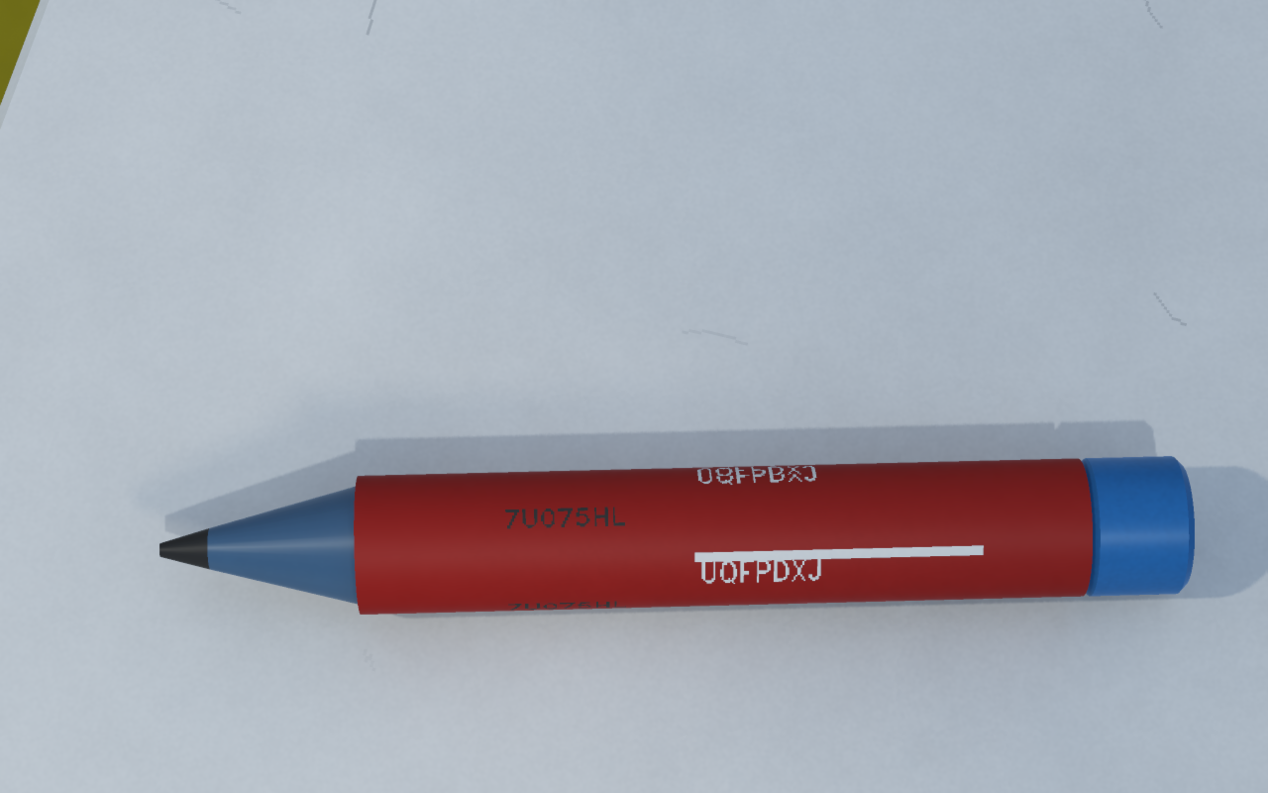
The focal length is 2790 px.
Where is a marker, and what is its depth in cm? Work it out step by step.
Pixel: (723, 535)
Endpoints: (159, 550), (1193, 524)
Apparent size = √((1193 - 159)² + (550 - 524)²) = 1034 px
Actual size ≈ 13.6 cm
Distance = focal length × actual size / apparent size = 2790 × 13.6 / 1034 = 36.7 cm
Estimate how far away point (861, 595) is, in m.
0.367
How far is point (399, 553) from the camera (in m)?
0.361
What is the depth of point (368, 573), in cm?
36.1
